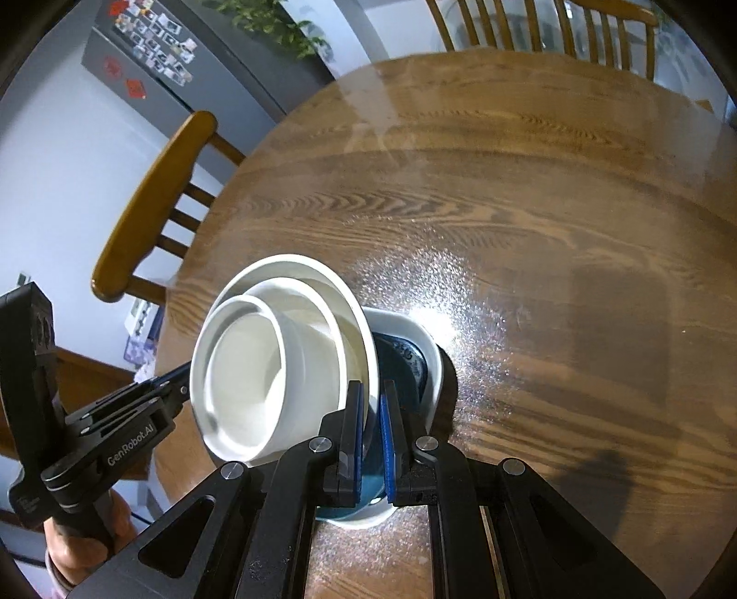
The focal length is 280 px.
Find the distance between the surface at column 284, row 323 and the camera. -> 4.9 in
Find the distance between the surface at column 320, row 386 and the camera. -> 4.9 in
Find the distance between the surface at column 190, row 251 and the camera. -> 16.0 in
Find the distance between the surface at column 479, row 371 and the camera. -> 6.8 in
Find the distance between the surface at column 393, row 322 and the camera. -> 7.0 in
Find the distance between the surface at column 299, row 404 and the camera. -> 4.6 in
